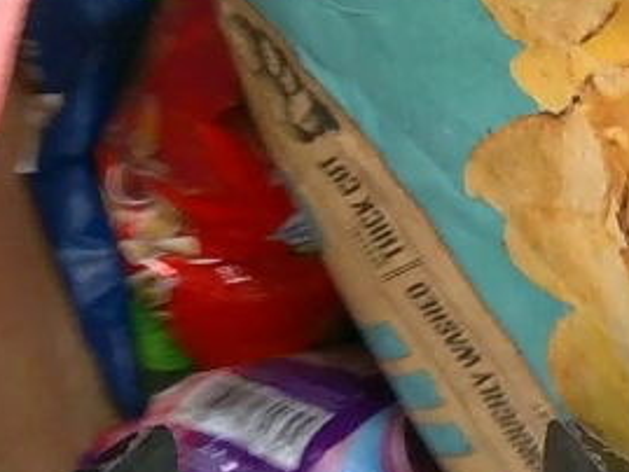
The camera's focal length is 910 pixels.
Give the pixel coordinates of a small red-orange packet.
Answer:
(199, 213)
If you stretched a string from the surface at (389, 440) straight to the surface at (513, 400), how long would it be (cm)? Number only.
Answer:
5.8
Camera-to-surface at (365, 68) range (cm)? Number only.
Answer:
13.4
